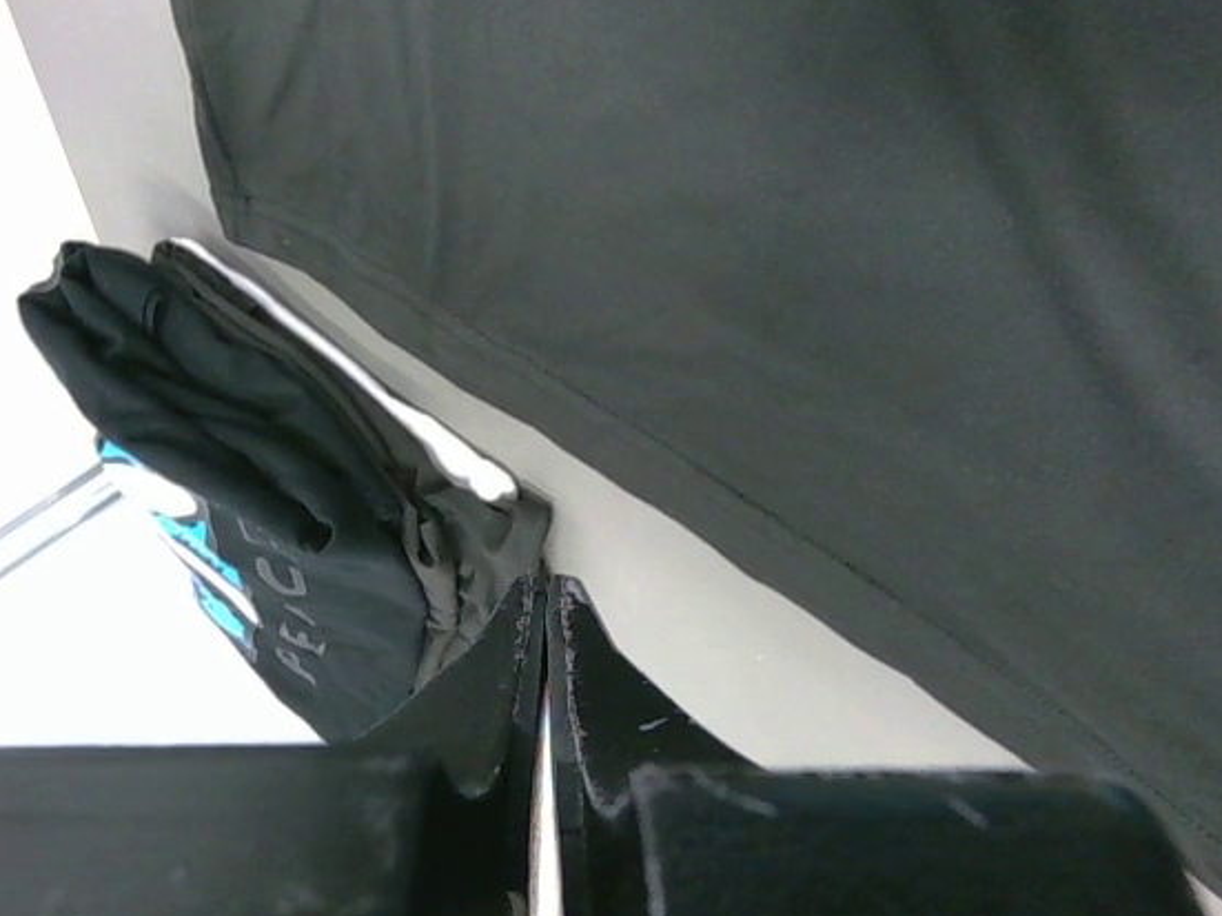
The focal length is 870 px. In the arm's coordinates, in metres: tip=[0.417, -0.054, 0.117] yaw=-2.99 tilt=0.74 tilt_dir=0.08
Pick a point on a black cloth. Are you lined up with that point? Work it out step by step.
Black cloth: at (848, 251)
Going straight down, the gripper lands at: (829, 345)
Error right in the picture ≈ -0.001 m
Error up in the picture ≈ 0.023 m
Picture right, in the arm's axes = (cos(yaw), sin(yaw)) = (cos(-2.99), sin(-2.99)) = (-0.989, -0.151)
Picture up, in the arm's axes = (-sin(yaw), cos(yaw)) = (0.151, -0.989)
Move = error right * picture right + error up * picture up = -0.001 * (-0.989, -0.151) + 0.023 * (0.151, -0.989) = (0.004, -0.023) m
Goal = tip + move = (0.417, -0.054) + (0.004, -0.023) = (0.421, -0.077) m
Distance to move = sqrt(0.004^2 + (-0.023)^2) = 0.023 m
Lined up (within 0.02 m)? 0.023 >= 0.02, so no
